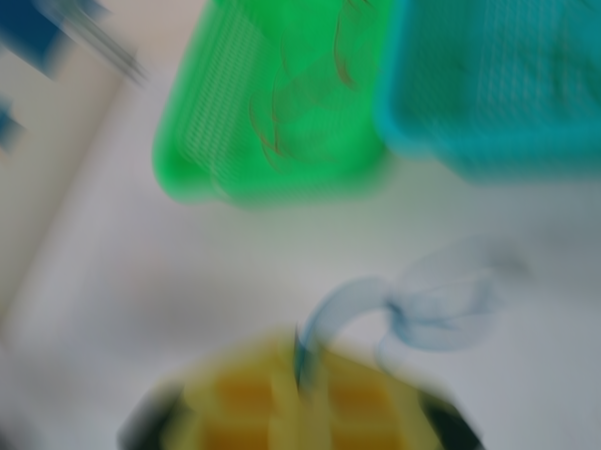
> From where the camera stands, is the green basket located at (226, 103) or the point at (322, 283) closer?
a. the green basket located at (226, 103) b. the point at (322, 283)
b
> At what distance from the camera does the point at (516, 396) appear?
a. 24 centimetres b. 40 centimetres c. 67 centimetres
a
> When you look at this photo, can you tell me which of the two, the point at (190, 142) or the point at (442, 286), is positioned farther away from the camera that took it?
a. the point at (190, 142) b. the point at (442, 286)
a
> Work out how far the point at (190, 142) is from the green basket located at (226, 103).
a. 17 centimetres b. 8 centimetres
b
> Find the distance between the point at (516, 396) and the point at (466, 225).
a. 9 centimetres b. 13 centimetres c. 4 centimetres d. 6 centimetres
b
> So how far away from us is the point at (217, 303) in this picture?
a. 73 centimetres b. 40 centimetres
b
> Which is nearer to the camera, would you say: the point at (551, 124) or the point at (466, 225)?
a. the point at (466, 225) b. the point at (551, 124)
b
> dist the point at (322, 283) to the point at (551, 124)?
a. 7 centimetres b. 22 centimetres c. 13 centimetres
b
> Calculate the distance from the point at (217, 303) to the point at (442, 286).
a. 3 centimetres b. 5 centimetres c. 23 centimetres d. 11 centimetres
c
